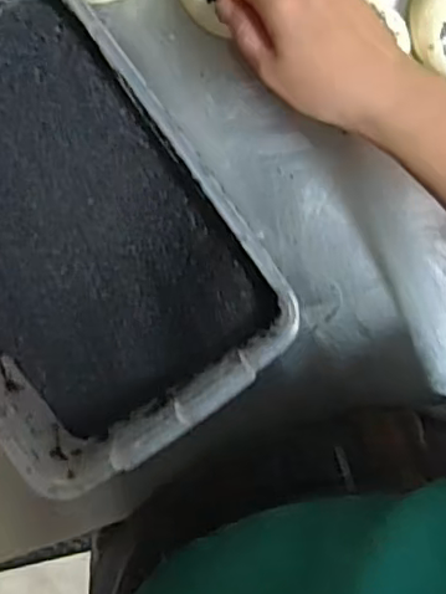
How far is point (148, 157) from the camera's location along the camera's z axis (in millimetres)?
337

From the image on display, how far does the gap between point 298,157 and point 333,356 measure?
13.4 centimetres

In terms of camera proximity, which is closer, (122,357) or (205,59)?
(122,357)

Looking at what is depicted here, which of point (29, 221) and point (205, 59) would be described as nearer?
point (29, 221)

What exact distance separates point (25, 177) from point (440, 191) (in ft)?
0.684

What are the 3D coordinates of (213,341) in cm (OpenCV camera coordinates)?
(-0.5, 1.9, 34.8)

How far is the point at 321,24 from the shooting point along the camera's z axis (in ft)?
1.181

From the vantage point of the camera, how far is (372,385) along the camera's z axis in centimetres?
49.8

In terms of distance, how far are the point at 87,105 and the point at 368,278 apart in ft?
0.793

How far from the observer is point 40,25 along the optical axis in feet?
1.056

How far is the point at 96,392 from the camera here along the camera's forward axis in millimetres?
366

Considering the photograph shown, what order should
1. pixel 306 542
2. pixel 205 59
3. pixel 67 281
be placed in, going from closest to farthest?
pixel 306 542
pixel 67 281
pixel 205 59

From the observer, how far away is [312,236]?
494 mm

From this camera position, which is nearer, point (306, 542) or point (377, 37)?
point (306, 542)

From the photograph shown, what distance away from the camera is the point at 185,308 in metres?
0.352

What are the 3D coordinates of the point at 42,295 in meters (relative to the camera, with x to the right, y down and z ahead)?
(-0.087, -0.002, 0.353)

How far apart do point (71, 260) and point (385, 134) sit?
17.3 cm

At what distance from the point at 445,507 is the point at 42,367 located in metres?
0.190

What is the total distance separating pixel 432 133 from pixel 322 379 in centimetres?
20.1

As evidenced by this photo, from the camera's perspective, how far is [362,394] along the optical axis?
49.8 cm

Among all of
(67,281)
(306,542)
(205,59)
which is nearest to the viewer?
(306,542)

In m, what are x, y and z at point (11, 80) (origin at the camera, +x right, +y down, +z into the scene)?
(-0.099, -0.101, 0.324)

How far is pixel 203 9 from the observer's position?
0.437 m
